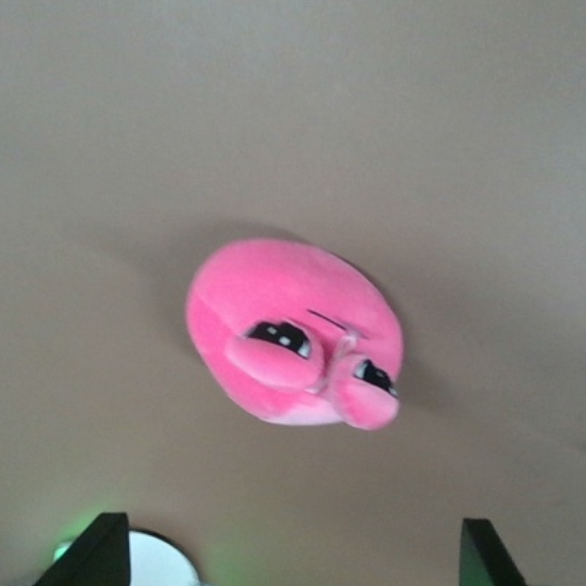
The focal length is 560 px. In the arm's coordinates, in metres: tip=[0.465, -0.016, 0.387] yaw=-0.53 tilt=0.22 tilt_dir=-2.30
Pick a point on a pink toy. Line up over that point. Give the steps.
Pink toy: pixel (295, 334)
Where the gripper would land: (331, 317)
Offset right in the picture ≈ -0.022 m
Offset up in the picture ≈ 0.000 m
Picture right, in the arm's axes = (cos(yaw), sin(yaw)) = (cos(-0.53), sin(-0.53)) = (0.863, -0.506)
Picture up, in the arm's axes = (-sin(yaw), cos(yaw)) = (0.506, 0.863)
Move = offset right · picture right + offset up · picture up = -0.022 · (0.863, -0.506) + 0.000 · (0.506, 0.863) = (-0.019, 0.011) m
Target = tip + move = (0.465, -0.016) + (-0.019, 0.011) = (0.446, -0.005) m
Length of the move = √((-0.019)² + 0.011²) = 0.022 m
Already lined up (within 0.02 m)? 0.022 ≥ 0.02, so no
